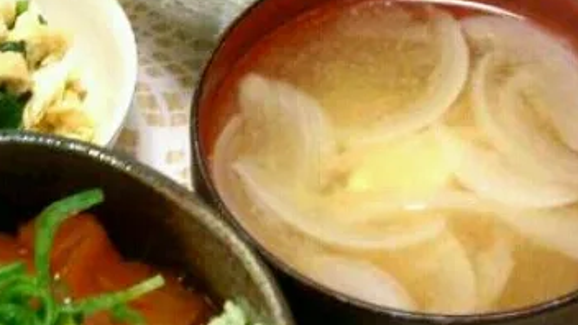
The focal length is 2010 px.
How far away does the spot at x=302, y=245 sit from the point where this was shot?
A. 29.1 centimetres B. 17.8 centimetres C. 47.8 centimetres
-> C
Could you work out the distance between the sliced onion in soup at x=325, y=222 and the spot at x=365, y=0?
A. 3.5 centimetres B. 1.1 centimetres C. 6.5 centimetres D. 1.9 centimetres
-> C
distance from the spot at x=229, y=251 to the spot at x=302, y=245?
A. 4.1 centimetres B. 2.7 centimetres C. 6.4 centimetres D. 9.9 centimetres
-> A
Tell which is farther away: the spot at x=365, y=0 or the spot at x=229, y=251.
A. the spot at x=365, y=0 B. the spot at x=229, y=251
-> A
What is the depth value of the spot at x=53, y=164?
A. 17.3 centimetres B. 10.6 centimetres C. 45.9 centimetres D. 28.2 centimetres
-> C
What is the depth value of the sliced onion in soup at x=325, y=222?
A. 33.2 centimetres B. 69.8 centimetres C. 48.2 centimetres D. 22.9 centimetres
-> C
